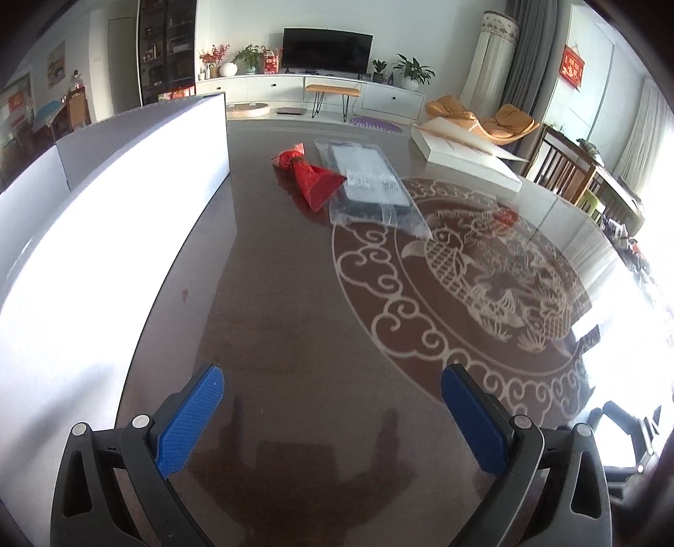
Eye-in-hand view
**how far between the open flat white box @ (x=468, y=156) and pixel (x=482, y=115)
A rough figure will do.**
My estimate is 95 inches.

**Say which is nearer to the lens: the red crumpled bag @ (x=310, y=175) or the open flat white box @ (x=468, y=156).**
The red crumpled bag.

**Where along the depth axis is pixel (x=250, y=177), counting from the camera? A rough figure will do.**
The camera is 10 inches from pixel (x=250, y=177).

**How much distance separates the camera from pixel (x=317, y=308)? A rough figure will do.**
Maybe 7 inches.

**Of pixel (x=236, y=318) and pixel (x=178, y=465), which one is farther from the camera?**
That's pixel (x=236, y=318).

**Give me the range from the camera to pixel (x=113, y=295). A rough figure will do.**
Somewhere near 4 inches.

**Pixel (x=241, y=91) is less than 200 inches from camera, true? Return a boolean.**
True

